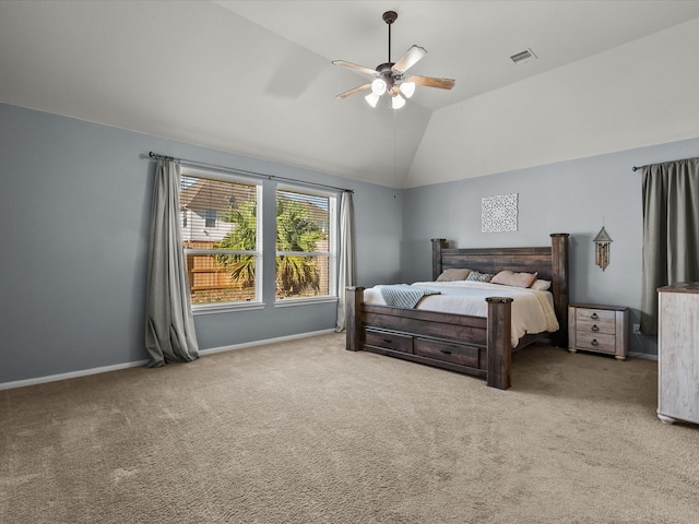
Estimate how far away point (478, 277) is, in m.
5.240
